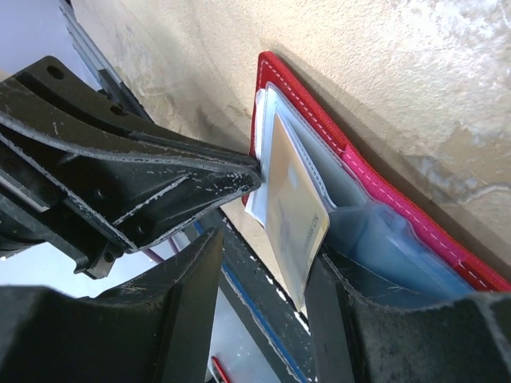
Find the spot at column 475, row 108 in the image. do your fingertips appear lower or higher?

lower

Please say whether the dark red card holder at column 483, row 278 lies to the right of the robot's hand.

yep

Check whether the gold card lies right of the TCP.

yep

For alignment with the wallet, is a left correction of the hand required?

nope

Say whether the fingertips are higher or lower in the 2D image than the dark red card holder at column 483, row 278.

higher

